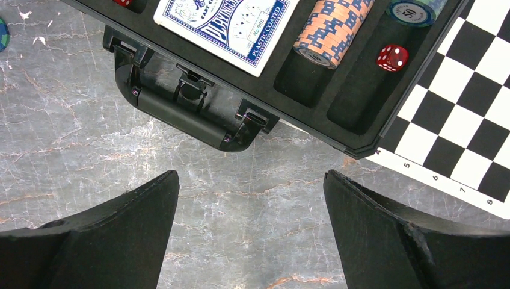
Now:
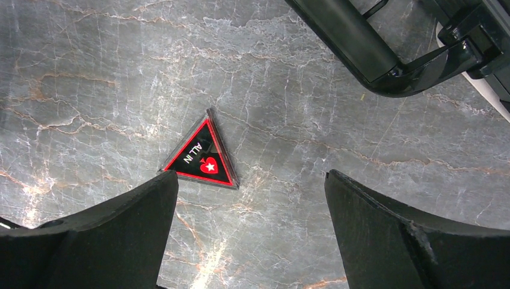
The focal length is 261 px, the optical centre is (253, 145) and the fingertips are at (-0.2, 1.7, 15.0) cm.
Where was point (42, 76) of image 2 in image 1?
out of view
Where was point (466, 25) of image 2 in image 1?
[242, 109]
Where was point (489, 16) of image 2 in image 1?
[249, 103]
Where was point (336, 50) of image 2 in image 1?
[189, 134]
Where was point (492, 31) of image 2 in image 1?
[256, 109]
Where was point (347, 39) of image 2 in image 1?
[190, 127]
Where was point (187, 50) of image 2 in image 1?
[97, 159]
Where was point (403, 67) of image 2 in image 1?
[231, 133]
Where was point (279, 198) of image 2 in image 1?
[197, 240]
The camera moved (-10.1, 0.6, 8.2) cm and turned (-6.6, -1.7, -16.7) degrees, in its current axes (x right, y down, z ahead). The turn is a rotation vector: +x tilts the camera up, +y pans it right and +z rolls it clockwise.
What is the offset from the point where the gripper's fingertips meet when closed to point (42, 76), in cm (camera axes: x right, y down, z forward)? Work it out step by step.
Match in image 1: out of view, so can't triangulate
Estimated depth ≈ 20.5 cm
Right of the camera ≈ -16.8 cm
Down from the camera ≈ -5.5 cm
Offset = (right, down, depth) − fingertips = (-16.8, -5.5, 20.5) − (-0.2, 1.7, 15.0) = (-16.6, -7.2, 5.5) cm
Between the fingers? no
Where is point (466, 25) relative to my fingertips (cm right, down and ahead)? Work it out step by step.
Match in image 1: (242, 109)
Lens distortion: small
Without the rotation = (242, 109) rotated by (6.6, 1.7, 16.7) degrees = (265, 78)
Parallax in x = 265 − 466 = -201 px
Pixels from centre = 265 − 253 = 12 px
Depth = (focal length × move right − pixels from centre × move ahead) ÷ parallax = (261 × (-10.1) − 12 × 8.2) ÷ (-201) = (-2636.1 − 98.4) ÷ (-201) = -2734.5 ÷ (-201) = 13.6 cm
Right of the camera = (x − centre x) × depth ÷ focal length = (466 − 253) × 13.6 ÷ 261 = 11.1 cm
Down from the camera = (y − centre y) × depth ÷ focal length = (25 − 145) × 13.6 ÷ 261 = -6.3 cm
Offset = (right, down, depth) − fingertips = (11.1, -6.3, 13.6) − (-0.2, 1.7, 15.0) = (11.3, -8.0, -1.4) cm
Between the fingers? no
